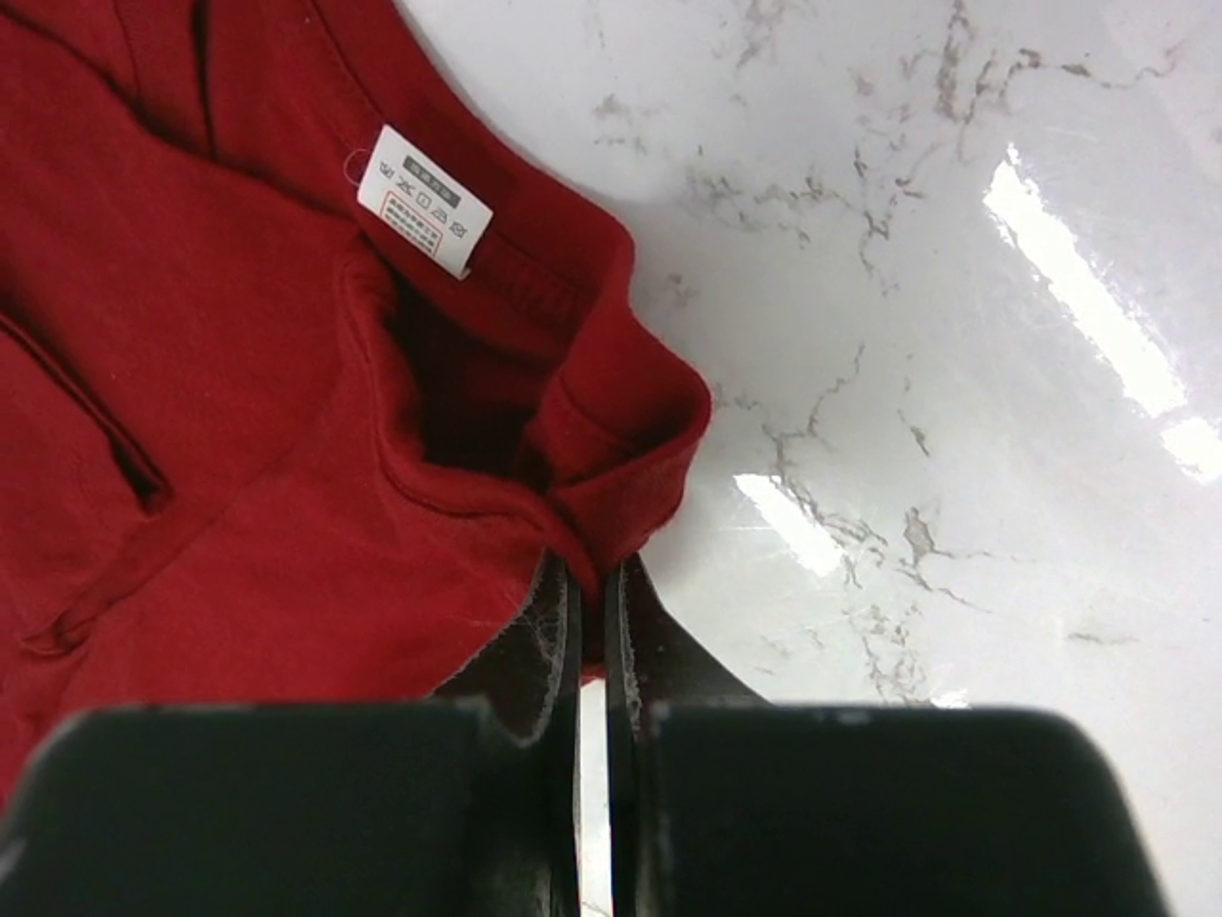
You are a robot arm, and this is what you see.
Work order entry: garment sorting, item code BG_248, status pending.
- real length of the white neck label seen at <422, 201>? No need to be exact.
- 3 cm
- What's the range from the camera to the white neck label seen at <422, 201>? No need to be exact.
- 15 cm
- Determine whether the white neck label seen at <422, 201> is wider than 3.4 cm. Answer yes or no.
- no
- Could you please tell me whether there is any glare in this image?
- Yes, bright reflections on the surface
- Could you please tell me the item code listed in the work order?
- BG_248
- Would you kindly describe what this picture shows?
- A dark two-fingered gripper is pinching the edge of a red fabric garment with a small white care tag, lying on a white marble-patterned surface.
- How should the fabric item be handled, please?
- Grip the folded edge and lift gently
